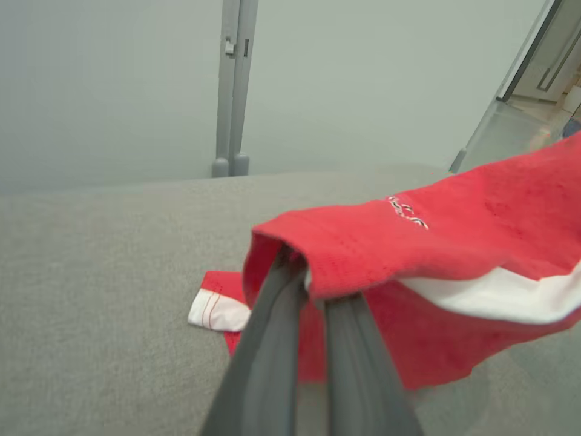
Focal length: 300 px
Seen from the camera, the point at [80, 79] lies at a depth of 47cm.
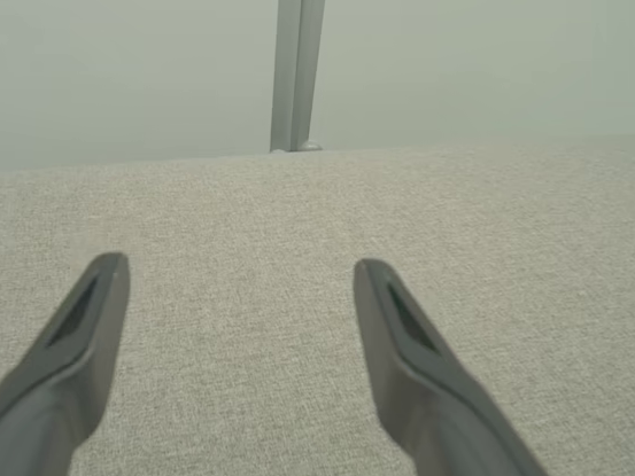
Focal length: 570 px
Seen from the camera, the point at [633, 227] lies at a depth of 42cm.
